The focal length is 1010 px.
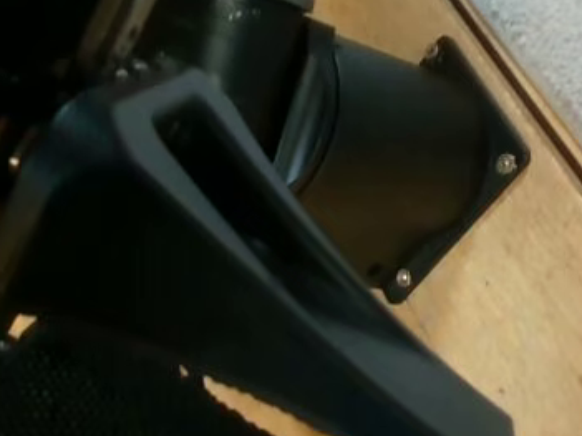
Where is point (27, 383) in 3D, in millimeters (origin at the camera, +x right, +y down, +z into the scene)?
(-36, 23, 140)

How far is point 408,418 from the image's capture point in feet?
0.442

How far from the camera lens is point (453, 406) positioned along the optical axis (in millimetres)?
146

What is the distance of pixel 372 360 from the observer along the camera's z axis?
13.9cm

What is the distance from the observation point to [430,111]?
0.386 m

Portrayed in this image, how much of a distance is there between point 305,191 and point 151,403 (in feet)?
0.708

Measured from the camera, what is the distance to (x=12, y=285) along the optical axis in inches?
4.83

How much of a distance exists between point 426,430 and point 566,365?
243 mm

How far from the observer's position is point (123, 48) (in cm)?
13.9

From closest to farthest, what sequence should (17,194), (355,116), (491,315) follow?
(17,194) < (355,116) < (491,315)

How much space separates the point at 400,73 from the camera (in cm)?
38.6

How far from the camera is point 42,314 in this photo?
12.6 cm

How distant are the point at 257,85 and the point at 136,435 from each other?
0.208 m

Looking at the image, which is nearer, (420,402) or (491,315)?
(420,402)

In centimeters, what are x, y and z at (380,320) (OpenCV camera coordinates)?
(1.4, 1.6, 15.2)

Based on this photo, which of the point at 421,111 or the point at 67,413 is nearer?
the point at 67,413

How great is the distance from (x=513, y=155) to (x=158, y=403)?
0.896 feet

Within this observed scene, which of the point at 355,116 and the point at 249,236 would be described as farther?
the point at 355,116

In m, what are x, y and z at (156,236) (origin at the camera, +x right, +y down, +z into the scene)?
(-0.016, 0.002, 0.123)

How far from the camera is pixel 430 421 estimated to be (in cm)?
13.6

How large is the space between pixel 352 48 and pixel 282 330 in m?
0.255

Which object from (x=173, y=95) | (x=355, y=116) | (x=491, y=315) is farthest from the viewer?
(x=491, y=315)

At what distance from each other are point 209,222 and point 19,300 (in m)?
0.025
